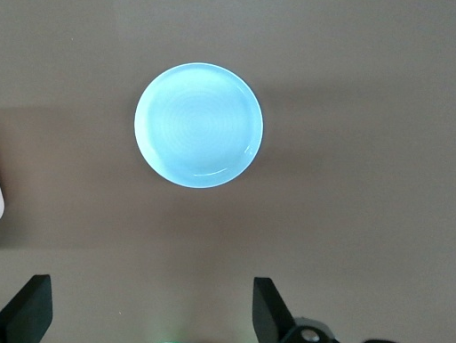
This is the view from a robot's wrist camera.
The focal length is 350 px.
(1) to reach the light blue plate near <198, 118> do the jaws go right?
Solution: Yes.
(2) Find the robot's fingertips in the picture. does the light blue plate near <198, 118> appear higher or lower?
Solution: Higher.
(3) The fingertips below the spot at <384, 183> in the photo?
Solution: Yes.
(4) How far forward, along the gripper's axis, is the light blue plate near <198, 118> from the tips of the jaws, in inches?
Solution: 13.8 inches.
